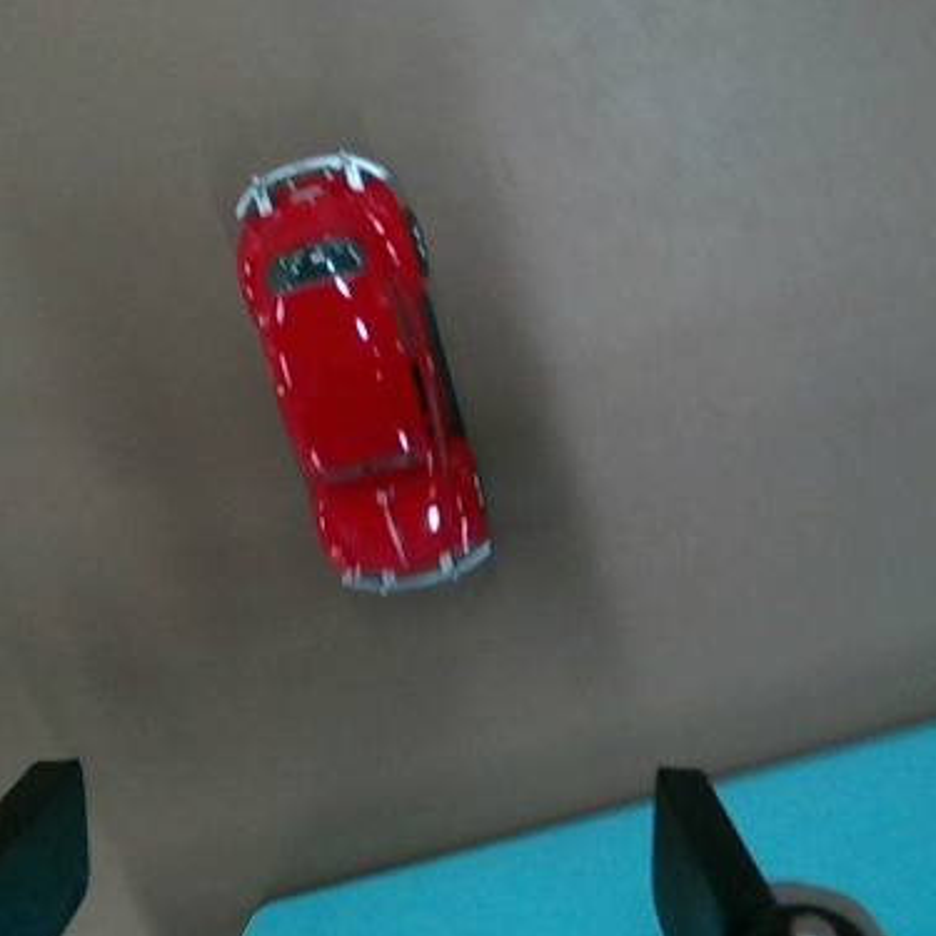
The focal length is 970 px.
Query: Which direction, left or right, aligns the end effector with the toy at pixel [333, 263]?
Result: From what I can see, left.
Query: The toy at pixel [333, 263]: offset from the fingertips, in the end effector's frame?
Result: It's 1.4 centimeters left, 9.3 centimeters up and 7.5 centimeters forward in the gripper's frame.
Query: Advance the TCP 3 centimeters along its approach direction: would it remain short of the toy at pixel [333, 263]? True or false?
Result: True.
